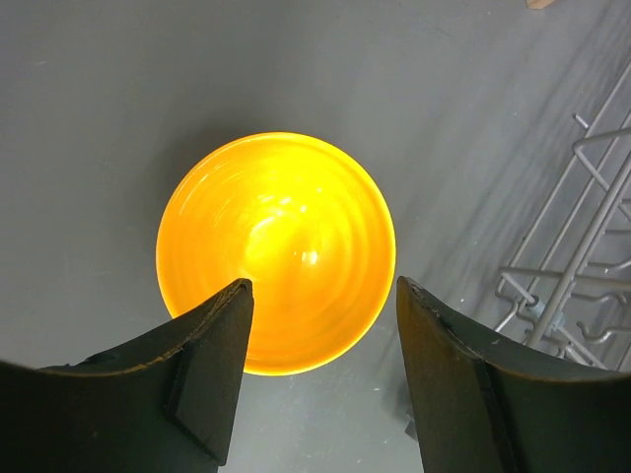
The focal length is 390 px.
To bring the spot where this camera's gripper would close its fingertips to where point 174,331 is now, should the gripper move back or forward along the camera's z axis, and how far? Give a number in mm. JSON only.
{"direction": "back", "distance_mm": 56}

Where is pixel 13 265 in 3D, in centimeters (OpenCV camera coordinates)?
(-16.6, 1.5, 20.6)

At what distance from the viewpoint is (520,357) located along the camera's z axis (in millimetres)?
74

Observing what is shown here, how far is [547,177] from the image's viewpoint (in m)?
0.319

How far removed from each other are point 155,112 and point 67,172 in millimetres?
59

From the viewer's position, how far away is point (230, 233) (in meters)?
0.226

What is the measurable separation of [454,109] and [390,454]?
0.852ft

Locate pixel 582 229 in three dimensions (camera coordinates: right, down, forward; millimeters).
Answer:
(228, -7, 332)

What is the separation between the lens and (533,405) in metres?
0.050

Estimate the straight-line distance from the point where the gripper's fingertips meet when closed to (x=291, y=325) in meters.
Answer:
0.087

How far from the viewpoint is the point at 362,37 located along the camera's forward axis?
266 millimetres

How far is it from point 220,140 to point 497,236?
221 millimetres

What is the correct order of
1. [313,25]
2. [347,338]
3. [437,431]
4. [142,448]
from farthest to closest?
[313,25], [347,338], [437,431], [142,448]

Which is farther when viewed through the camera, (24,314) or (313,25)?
(313,25)

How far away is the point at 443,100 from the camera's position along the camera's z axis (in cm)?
28.7

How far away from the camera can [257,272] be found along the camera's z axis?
0.236 meters

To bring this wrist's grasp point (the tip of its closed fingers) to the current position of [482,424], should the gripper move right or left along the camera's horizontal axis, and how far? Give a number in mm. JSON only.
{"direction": "right", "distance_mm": 27}

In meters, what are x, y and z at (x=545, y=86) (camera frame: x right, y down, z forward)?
(0.187, -0.126, 0.317)

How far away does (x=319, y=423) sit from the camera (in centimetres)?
26.1

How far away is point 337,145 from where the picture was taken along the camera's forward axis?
10.31 inches

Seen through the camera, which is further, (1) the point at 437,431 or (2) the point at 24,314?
(2) the point at 24,314

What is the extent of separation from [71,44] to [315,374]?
0.810ft

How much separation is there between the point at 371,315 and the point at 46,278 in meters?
0.181

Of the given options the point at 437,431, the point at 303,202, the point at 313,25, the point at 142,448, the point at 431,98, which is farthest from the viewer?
the point at 431,98

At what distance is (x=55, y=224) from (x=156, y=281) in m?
0.062

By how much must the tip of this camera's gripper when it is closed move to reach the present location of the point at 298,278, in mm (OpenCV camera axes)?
(-15, 7, 92)

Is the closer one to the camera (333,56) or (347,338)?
(347,338)
